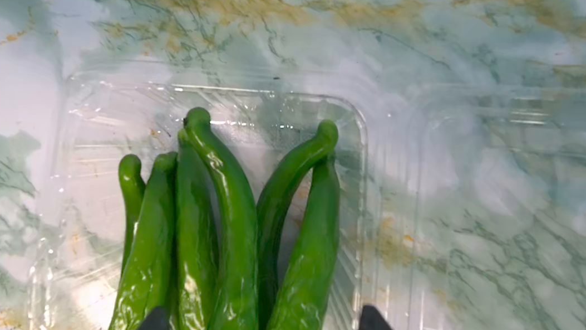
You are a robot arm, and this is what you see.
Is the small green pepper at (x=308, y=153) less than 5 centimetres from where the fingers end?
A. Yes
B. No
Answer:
B
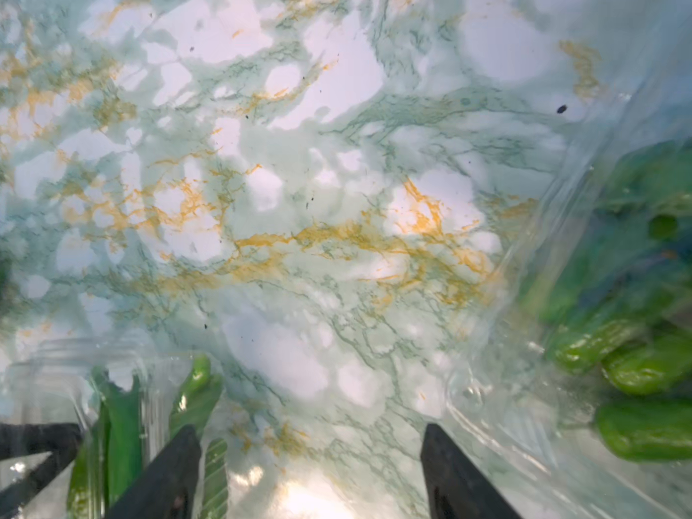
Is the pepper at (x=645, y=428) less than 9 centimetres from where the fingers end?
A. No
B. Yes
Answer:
A
